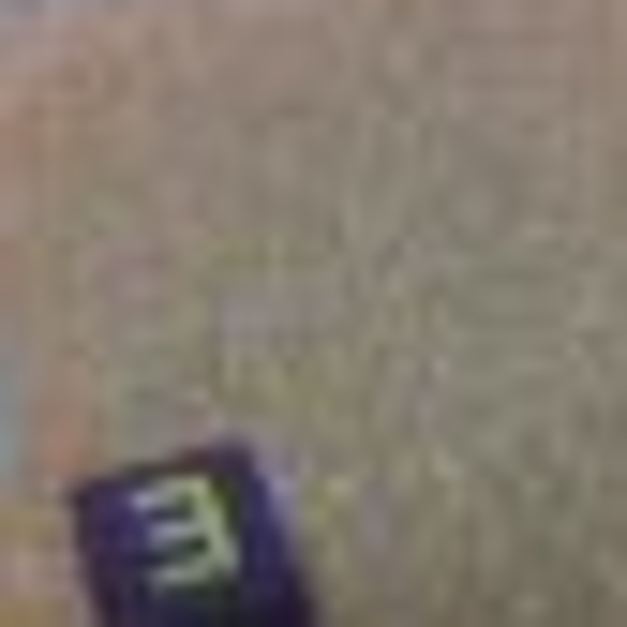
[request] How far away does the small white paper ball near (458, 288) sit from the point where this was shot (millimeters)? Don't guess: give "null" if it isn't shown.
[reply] null
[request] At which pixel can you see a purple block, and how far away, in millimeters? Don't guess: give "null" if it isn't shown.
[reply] (186, 589), 261 mm
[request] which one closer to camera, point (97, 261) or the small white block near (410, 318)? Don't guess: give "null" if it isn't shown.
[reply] null
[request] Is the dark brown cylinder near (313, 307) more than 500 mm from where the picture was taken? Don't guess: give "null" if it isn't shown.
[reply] null
